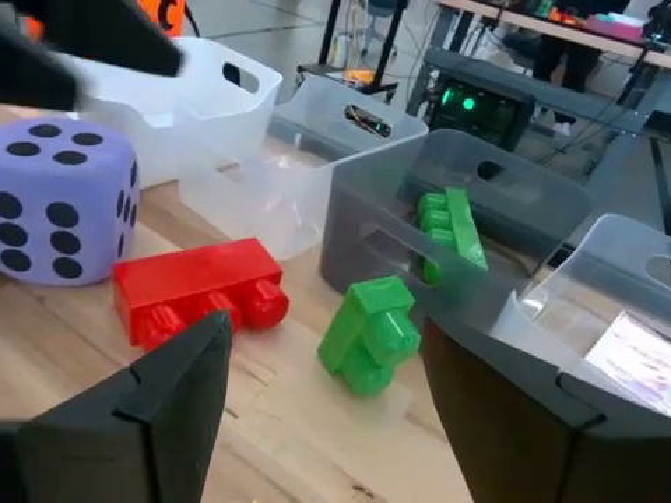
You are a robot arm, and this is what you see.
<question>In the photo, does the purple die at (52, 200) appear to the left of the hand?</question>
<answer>Yes</answer>
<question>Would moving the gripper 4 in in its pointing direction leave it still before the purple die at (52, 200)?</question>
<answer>Yes</answer>
